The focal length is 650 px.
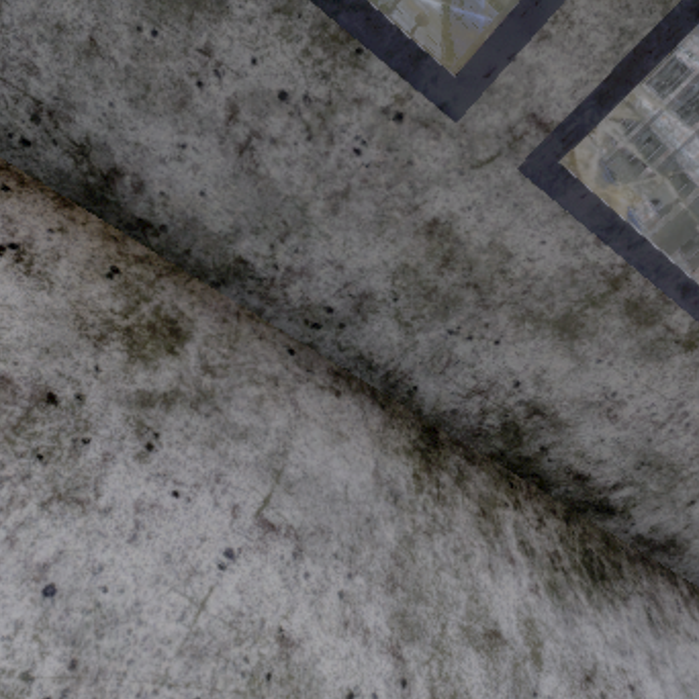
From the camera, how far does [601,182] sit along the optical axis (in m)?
29.4

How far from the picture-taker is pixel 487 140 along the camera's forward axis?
151 cm

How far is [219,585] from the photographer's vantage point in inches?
53.4

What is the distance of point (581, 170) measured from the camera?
3381 centimetres

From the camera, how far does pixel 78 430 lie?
4.54ft

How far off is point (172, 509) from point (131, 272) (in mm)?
643

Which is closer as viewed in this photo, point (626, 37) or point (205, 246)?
point (626, 37)

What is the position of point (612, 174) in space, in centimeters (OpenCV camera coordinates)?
(1414, -942, 3273)

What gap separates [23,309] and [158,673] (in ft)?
2.54

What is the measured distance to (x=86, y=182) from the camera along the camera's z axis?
172 centimetres

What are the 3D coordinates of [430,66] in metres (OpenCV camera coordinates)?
(0.19, -0.65, 1.42)

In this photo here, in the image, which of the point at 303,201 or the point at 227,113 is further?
the point at 303,201

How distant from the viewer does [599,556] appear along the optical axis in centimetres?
222

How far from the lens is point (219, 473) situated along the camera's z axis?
1.52 m

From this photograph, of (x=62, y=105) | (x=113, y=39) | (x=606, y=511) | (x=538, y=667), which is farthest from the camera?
(x=606, y=511)

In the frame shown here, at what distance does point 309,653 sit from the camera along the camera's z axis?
138 cm

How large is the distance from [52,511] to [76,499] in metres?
0.05

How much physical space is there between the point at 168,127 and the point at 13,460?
0.81 metres

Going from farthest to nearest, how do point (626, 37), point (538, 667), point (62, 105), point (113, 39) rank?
point (538, 667), point (62, 105), point (113, 39), point (626, 37)

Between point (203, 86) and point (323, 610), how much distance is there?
1192 mm

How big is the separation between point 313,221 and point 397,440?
69 centimetres

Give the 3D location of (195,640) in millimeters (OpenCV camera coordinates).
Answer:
(-260, 507, 1267)
